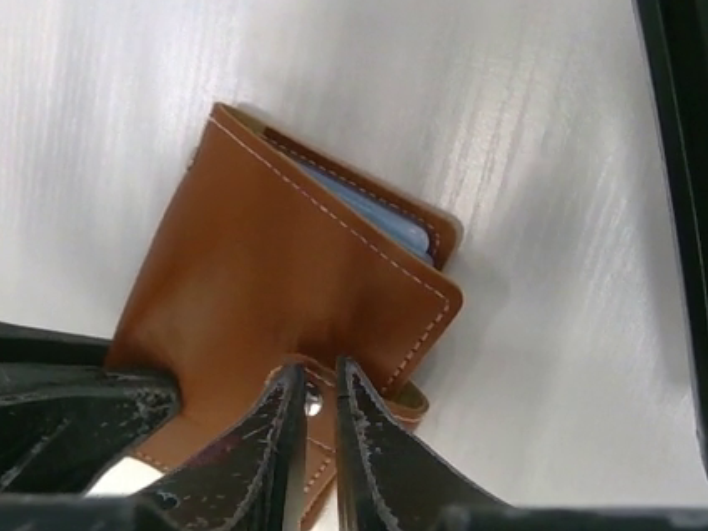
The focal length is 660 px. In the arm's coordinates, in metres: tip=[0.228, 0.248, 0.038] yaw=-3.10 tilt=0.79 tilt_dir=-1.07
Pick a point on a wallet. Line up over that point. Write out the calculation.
Wallet: pixel (288, 256)
Where the gripper would land: (345, 358)
Offset right in the picture ≈ -0.015 m
Offset up in the picture ≈ 0.025 m
Picture right, in the arm's axes = (cos(yaw), sin(yaw)) = (cos(-3.10), sin(-3.10)) = (-0.999, -0.042)
Picture up, in the arm's axes = (-sin(yaw), cos(yaw)) = (0.042, -0.999)
Move = offset right × picture right + offset up × picture up = -0.015 × (-0.999, -0.042) + 0.025 × (0.042, -0.999) = (0.016, -0.024) m
Goal = tip + move = (0.228, 0.248) + (0.016, -0.024) = (0.244, 0.224) m
Length of the move = √(0.016² + (-0.024)²) = 0.029 m
Already lined up (within 0.02 m)? 0.029 ≥ 0.02, so no
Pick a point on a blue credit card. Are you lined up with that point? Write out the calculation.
Blue credit card: pixel (409, 234)
Where the gripper would land: (345, 358)
Offset right in the picture ≈ 0.014 m
Offset up in the picture ≈ 0.031 m
Picture right, in the arm's axes = (cos(yaw), sin(yaw)) = (cos(-3.10), sin(-3.10)) = (-0.999, -0.042)
Picture up, in the arm's axes = (-sin(yaw), cos(yaw)) = (0.042, -0.999)
Move = offset right × picture right + offset up × picture up = 0.014 × (-0.999, -0.042) + 0.031 × (0.042, -0.999) = (-0.013, -0.032) m
Goal = tip + move = (0.228, 0.248) + (-0.013, -0.032) = (0.215, 0.216) m
Length of the move = √((-0.013)² + (-0.032)²) = 0.035 m
Lined up (within 0.02 m)? 0.035 ≥ 0.02, so no
